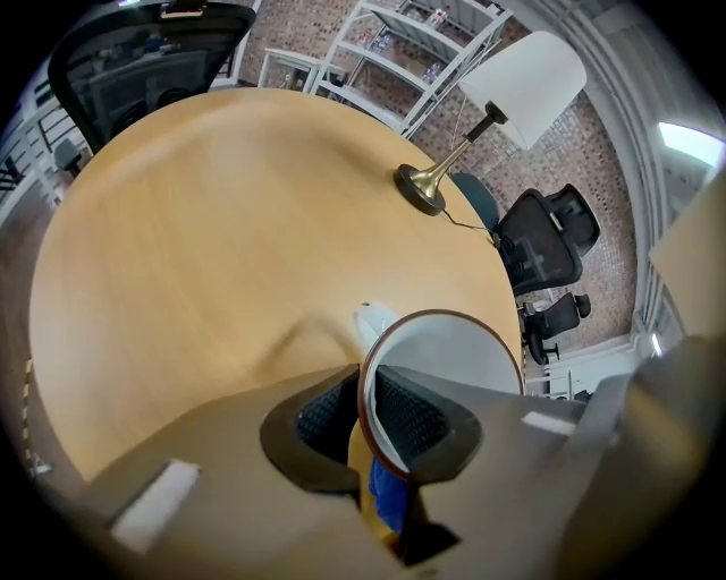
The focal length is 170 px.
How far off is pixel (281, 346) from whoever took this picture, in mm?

117 mm.

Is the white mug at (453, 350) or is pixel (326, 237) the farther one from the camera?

Pixel (326, 237).

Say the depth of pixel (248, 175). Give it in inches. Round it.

6 in.

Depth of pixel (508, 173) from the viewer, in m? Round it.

1.37 m.

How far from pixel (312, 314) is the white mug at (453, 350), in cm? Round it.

11 cm.

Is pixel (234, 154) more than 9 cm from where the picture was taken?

Yes.

